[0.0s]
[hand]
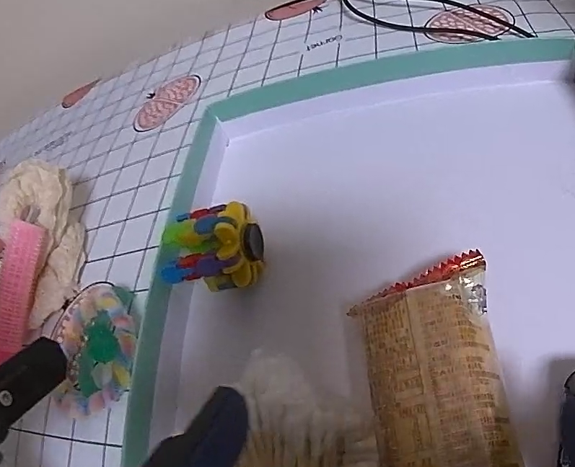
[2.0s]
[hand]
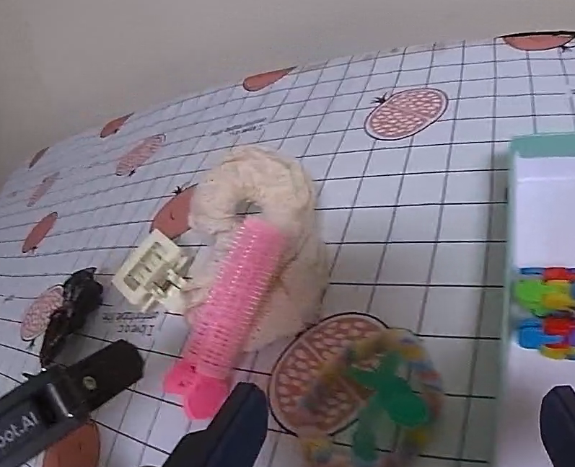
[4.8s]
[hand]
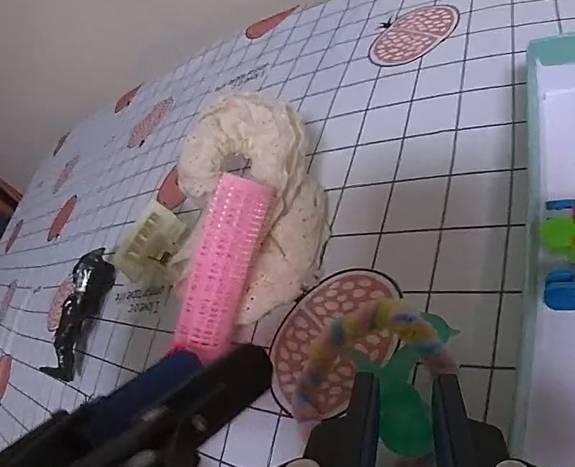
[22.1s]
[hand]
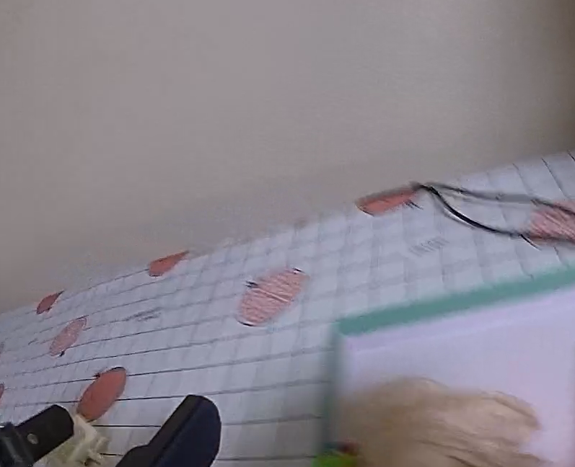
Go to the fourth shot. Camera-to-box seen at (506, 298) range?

0.249 meters

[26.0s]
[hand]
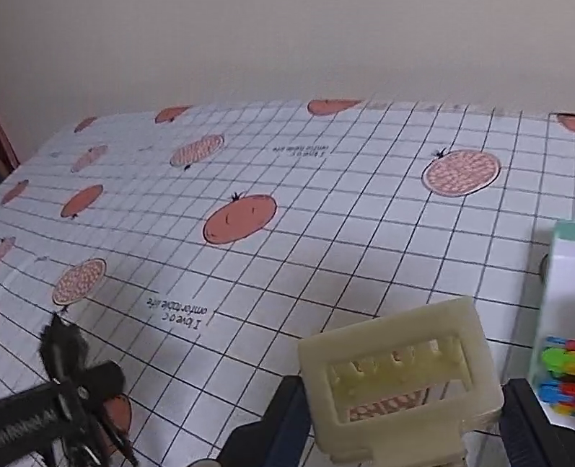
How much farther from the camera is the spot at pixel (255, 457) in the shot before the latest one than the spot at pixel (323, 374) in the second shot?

0.060 meters

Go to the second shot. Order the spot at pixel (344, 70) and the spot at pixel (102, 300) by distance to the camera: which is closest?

the spot at pixel (102, 300)

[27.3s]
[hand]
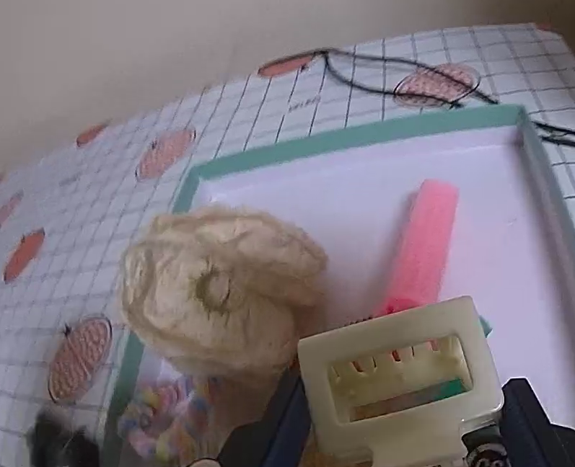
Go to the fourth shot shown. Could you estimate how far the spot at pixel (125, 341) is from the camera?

0.455 meters

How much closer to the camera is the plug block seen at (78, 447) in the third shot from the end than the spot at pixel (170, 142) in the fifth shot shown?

0.295 meters

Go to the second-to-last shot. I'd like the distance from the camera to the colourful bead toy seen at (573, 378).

0.167 meters

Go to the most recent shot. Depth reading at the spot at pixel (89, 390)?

0.266 meters

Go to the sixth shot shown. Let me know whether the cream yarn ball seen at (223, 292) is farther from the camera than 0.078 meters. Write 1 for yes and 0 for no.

1

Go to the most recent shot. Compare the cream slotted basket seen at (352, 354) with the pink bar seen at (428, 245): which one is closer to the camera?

the cream slotted basket

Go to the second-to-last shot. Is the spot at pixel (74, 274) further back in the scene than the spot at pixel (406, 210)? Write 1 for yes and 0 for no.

1

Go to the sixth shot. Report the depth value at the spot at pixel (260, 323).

0.183 meters

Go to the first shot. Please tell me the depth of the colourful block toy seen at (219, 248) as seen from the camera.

0.192 meters

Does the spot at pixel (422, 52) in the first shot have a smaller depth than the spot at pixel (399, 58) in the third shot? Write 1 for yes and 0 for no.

1

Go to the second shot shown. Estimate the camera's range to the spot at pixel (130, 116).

0.637 meters

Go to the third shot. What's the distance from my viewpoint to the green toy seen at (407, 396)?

0.125 meters

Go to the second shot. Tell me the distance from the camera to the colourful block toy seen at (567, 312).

0.142 meters

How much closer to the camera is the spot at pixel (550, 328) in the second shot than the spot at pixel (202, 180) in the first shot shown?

0.115 meters

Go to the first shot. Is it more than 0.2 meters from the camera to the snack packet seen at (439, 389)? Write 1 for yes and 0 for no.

0

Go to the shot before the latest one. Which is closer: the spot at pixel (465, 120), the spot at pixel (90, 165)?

the spot at pixel (465, 120)

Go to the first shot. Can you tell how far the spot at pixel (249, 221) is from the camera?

0.204 meters

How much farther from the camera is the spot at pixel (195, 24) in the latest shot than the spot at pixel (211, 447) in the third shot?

0.294 meters

